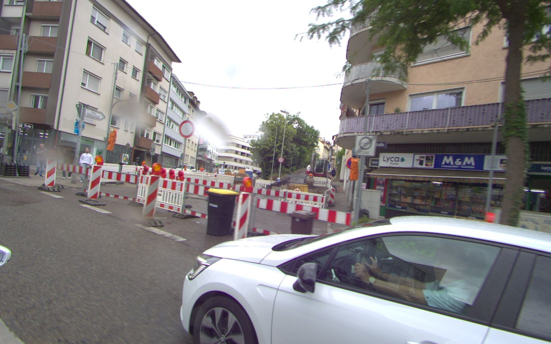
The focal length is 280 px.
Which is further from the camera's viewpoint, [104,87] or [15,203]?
[104,87]

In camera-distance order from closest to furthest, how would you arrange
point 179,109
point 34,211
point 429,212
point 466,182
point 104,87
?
point 34,211 → point 466,182 → point 429,212 → point 104,87 → point 179,109

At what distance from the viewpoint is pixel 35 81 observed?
2343cm

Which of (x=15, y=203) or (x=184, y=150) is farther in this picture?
(x=184, y=150)

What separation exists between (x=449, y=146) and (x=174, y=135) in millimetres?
40504

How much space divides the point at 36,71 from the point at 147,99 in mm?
11026

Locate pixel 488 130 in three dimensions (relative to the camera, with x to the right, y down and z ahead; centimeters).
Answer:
(807, -179, 1077)

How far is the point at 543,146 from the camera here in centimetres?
1070

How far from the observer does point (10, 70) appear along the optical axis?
24.3 m

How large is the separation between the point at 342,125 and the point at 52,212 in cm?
1337

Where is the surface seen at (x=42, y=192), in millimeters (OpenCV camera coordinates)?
(-8353, 437, 10109)

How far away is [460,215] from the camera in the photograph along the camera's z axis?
12.4m

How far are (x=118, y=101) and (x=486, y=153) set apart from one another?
1057 inches

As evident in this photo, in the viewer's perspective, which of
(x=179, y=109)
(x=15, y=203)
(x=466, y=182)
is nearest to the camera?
(x=15, y=203)

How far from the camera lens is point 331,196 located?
1934cm

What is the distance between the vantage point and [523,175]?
5779 mm

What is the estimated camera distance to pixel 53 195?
34.9ft

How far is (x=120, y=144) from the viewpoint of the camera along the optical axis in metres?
31.2

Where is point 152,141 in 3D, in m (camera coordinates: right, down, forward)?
(-15.92, -4.78, 36.32)

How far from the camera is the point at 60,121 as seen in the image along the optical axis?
78.6 feet

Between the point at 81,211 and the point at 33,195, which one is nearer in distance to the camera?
the point at 81,211

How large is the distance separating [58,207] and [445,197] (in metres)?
14.5

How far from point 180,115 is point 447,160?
44.2m
